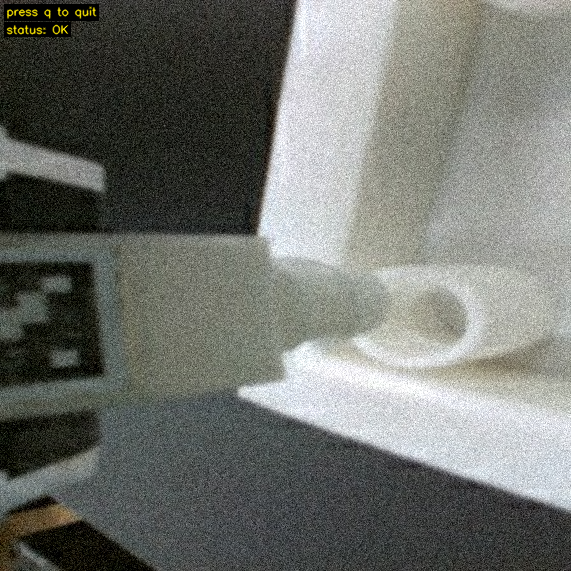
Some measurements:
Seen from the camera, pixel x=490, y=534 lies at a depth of 6.1 inches.
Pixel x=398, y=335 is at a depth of 5.6 inches.
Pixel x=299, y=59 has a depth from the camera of 5.6 inches.
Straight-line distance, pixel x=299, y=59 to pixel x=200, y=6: 4.0 inches.
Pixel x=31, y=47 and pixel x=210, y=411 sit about 10.5 inches from each other.
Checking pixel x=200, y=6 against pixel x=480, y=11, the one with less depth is pixel x=480, y=11.
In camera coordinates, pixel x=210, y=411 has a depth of 8.8 inches.
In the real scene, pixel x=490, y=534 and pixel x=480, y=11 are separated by 7.6 inches, point to point.
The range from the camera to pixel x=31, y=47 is 11.5 inches.
